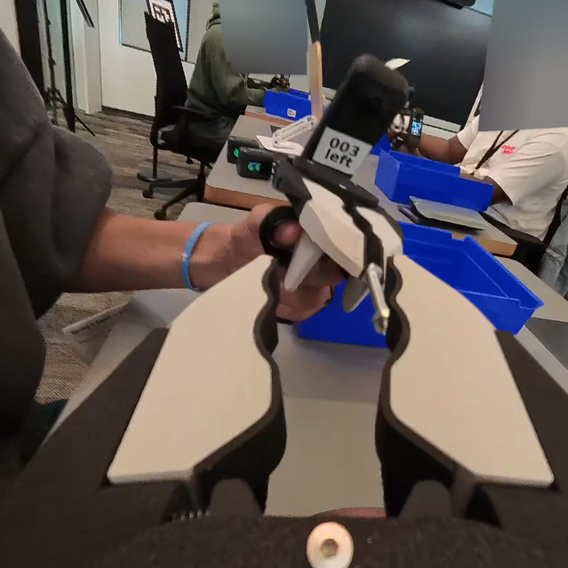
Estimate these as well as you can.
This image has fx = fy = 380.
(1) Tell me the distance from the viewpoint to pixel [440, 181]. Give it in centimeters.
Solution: 94.7 centimeters.
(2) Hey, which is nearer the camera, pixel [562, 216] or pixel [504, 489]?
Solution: Pixel [504, 489].
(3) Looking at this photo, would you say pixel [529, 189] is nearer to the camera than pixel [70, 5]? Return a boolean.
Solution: True
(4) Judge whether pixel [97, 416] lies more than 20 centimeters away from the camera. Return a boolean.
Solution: False
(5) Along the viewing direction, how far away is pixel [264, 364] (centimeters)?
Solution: 8.3 centimeters.
